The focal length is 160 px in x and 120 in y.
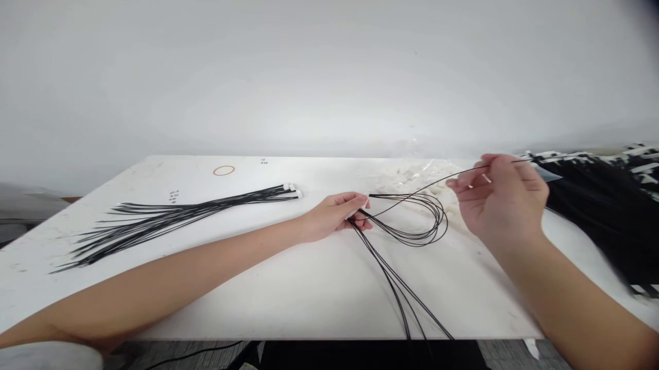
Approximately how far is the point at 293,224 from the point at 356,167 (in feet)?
0.762

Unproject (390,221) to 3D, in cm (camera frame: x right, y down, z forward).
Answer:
(9.5, 8.9, 28.3)

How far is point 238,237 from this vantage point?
0.656 feet

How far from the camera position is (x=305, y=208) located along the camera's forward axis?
297mm

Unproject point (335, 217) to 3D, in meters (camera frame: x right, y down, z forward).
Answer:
(-0.001, 0.062, 0.222)

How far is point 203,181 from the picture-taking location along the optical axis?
13.70 inches

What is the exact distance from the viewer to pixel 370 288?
20.4 cm

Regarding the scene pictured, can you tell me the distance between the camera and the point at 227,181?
0.352m

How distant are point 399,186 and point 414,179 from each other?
0.186 ft

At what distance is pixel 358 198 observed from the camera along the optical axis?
0.792ft

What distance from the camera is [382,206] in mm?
303

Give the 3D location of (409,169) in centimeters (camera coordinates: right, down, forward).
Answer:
(17.0, -4.3, 37.5)

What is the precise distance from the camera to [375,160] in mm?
405

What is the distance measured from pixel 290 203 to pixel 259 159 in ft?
0.657

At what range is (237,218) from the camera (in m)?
0.277
